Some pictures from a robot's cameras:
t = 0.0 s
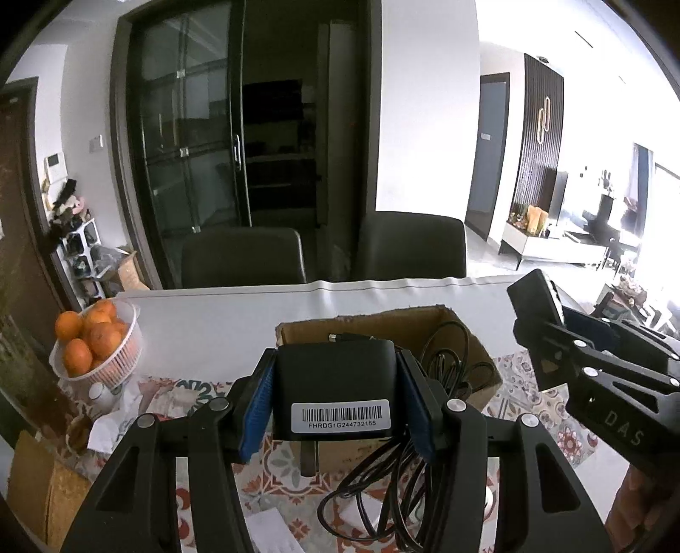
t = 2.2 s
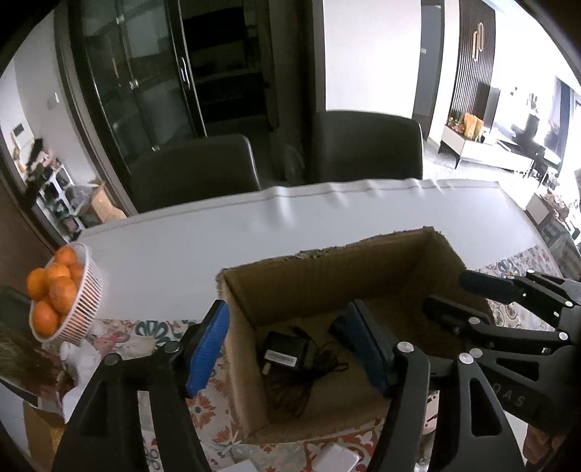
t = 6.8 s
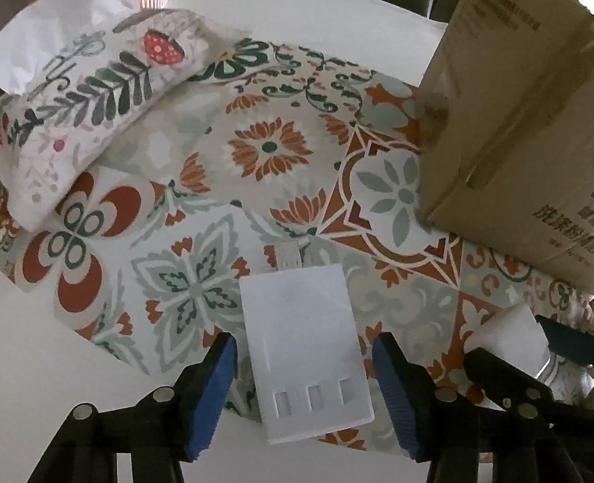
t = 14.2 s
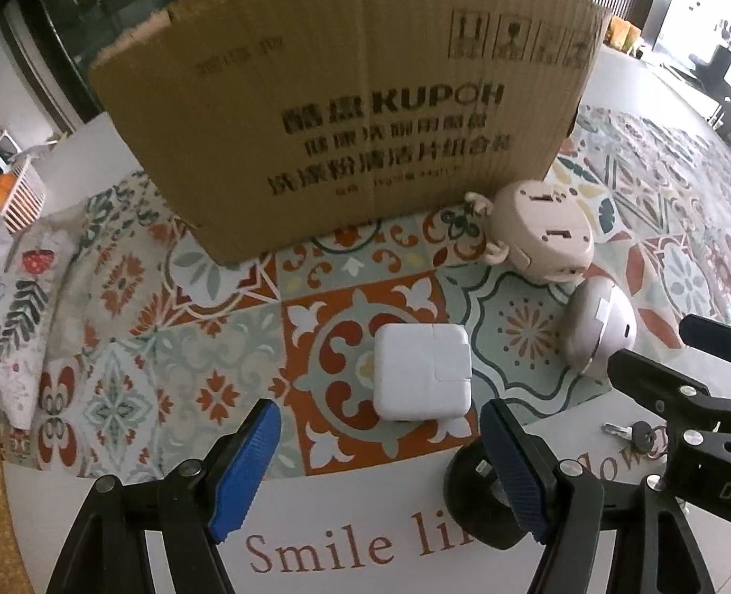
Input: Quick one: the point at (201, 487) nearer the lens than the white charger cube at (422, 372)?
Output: Yes
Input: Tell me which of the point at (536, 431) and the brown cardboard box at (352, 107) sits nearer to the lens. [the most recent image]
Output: The brown cardboard box at (352, 107)
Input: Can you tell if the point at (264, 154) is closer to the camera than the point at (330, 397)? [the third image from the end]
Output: No
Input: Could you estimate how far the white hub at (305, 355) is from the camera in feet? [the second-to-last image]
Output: 0.4 feet
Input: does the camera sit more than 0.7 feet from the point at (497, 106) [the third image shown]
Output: No
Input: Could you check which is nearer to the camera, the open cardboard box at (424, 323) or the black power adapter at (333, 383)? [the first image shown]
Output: The black power adapter
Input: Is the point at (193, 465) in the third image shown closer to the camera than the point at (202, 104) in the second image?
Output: Yes
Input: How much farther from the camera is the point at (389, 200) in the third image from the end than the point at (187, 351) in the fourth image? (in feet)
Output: 0.9 feet
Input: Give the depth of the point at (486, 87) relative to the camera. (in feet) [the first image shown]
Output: 7.1 feet
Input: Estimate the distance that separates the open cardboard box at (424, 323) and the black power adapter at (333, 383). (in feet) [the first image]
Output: 0.9 feet
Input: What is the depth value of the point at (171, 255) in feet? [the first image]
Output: 5.1 feet
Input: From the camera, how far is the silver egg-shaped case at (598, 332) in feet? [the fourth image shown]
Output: 0.5 feet
